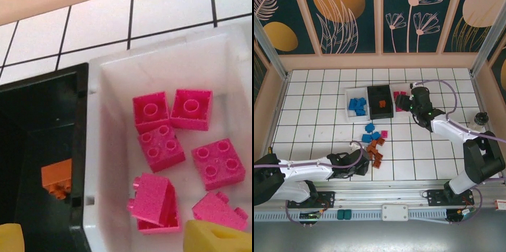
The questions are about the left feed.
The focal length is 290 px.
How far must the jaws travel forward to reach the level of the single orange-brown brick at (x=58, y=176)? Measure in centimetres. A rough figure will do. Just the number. 14
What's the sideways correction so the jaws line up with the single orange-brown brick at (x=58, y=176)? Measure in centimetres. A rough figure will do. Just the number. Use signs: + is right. -4
